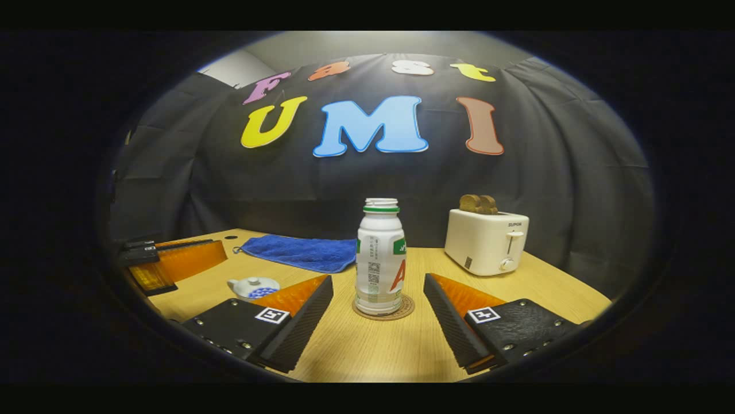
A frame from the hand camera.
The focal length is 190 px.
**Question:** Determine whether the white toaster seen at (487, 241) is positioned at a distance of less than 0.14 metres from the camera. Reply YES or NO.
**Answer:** NO

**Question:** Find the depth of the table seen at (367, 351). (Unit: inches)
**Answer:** 6.2 inches

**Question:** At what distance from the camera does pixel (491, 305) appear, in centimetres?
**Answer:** 8.2 centimetres

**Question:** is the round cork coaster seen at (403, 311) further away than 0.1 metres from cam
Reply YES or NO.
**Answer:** YES

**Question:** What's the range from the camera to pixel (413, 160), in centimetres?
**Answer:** 52.7 centimetres

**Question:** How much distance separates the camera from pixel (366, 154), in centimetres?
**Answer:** 55.9 centimetres

